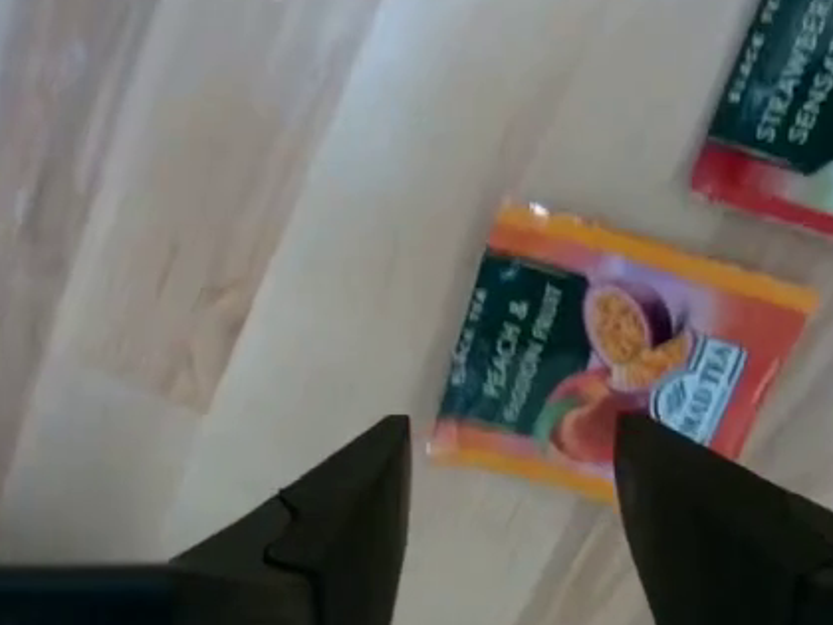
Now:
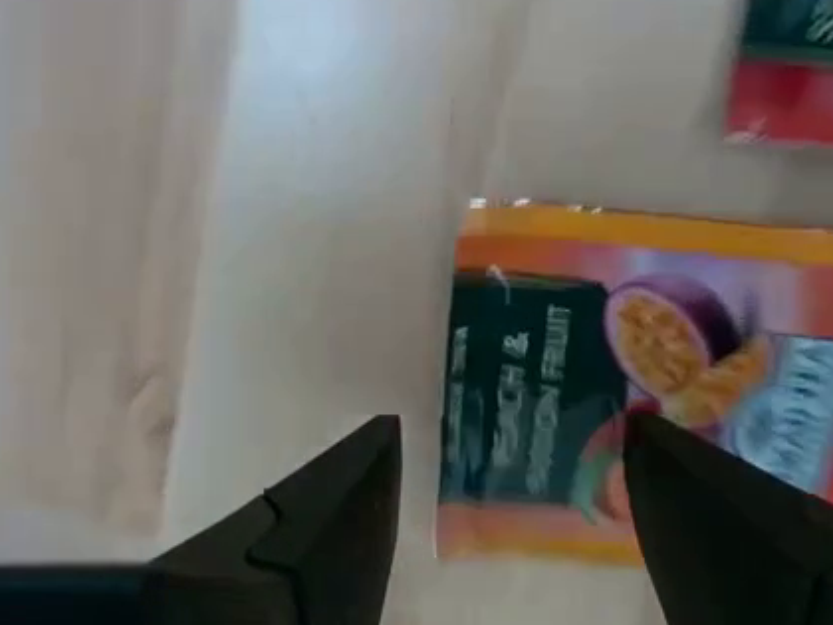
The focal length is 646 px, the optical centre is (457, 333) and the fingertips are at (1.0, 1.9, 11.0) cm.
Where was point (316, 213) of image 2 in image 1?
[391, 186]
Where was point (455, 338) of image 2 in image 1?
[476, 296]
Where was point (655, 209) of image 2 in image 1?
[633, 232]
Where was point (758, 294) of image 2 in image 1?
[691, 304]
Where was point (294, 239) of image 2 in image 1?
[370, 202]
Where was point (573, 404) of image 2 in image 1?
[550, 360]
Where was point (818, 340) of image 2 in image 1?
[724, 344]
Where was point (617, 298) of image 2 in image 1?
[596, 290]
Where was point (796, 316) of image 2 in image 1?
[713, 324]
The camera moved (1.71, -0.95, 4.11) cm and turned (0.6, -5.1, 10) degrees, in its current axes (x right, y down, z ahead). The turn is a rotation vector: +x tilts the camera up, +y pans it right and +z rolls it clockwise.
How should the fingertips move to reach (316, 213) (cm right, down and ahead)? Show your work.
Match in image 1: (391, 186)
Lens distortion: small
Corrected for the turn = (391, 186) rotated by (-0.6, 5.1, -10) degrees = (425, 203)
Parallax in x = 425 - 316 = 109 px
Pixels from centre = 425 - 457 = -32 px
Depth = (focal length * move right - pixels from centre * move ahead) / parallax = (646 * 1.71 - (-32) * 4.11) / 109 = (1104.66 - (-131.52)) / 109 = 1236.18 / 109 = 11.3 cm
Right of the camera = (x - centre x) * depth / focal length = (316 - 457) * 11.3 / 646 = -2.5 cm
Down from the camera = (y - centre y) * depth / focal length = (213 - 333) * 11.3 / 646 = -2.1 cm
From the fingertips = (right, down, depth) - fingertips = (-2.5, -2.1, 11.3) - (1.0, 1.9, 11.0) = (-3.5, -4.0, 0.3) cm
If I closed now, would that point be between the fingertips? no
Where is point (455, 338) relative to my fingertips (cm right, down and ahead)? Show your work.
Match in image 1: (476, 296)
Lens distortion: small
Corrected for the turn = (476, 296) rotated by (-0.6, 5.1, -10) degrees = (527, 295)
Parallax in x = 527 - 455 = 72 px
Pixels from centre = 527 - 457 = 70 px
Depth = (focal length * move right - pixels from centre * move ahead) / parallax = (646 * 1.71 - 70 * 4.11) / 72 = (1104.66 - 287.7) / 72 = 816.96 / 72 = 11.3 cm
Right of the camera = (x - centre x) * depth / focal length = (455 - 457) * 11.3 / 646 = 0.0 cm
Down from the camera = (y - centre y) * depth / focal length = (338 - 333) * 11.3 / 646 = 0.1 cm
From the fingertips = (right, down, depth) - fingertips = (0.0, 0.1, 11.3) - (1.0, 1.9, 11.0) = (-1.0, -1.8, 0.3) cm
If I closed now, would that point be between the fingertips? maybe
